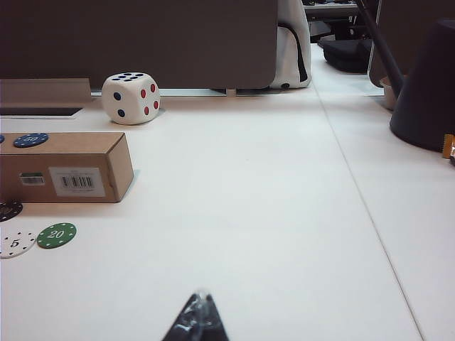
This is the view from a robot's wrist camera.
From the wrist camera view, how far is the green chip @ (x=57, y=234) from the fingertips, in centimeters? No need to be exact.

31 centimeters.

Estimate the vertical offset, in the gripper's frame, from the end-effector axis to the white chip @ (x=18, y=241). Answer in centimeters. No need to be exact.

Down by 16 centimeters.

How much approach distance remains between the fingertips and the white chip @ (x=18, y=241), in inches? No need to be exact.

7 inches.

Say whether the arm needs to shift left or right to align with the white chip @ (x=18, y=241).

Left.

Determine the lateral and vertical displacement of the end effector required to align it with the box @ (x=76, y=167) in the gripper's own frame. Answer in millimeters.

Left by 176 millimeters, down by 112 millimeters.

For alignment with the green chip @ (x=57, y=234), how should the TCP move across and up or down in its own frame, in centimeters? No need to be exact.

Left by 18 centimeters, down by 16 centimeters.

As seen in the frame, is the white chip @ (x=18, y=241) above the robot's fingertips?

Yes.

